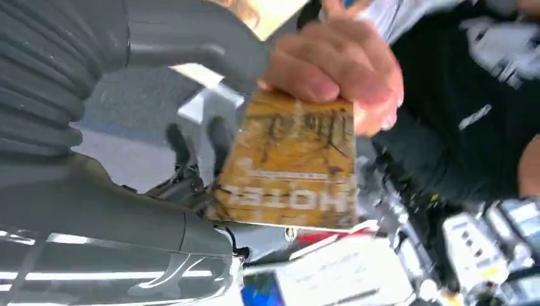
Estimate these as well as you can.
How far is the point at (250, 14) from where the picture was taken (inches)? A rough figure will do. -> 19 in
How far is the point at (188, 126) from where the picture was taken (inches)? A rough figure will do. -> 72 in
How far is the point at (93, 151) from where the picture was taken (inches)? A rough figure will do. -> 70 in
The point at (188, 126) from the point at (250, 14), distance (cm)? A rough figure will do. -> 146 cm
